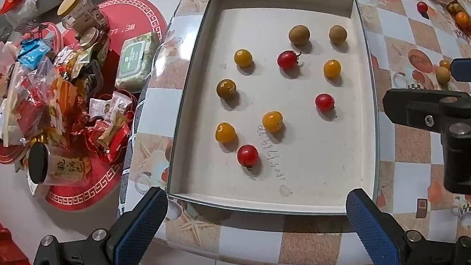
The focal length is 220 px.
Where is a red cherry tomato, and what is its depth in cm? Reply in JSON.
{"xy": [246, 155], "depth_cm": 21.3}
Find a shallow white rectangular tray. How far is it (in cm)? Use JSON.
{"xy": [320, 157], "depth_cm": 22.6}
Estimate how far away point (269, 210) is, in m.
0.190
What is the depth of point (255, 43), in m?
0.267
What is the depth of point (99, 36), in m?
0.491
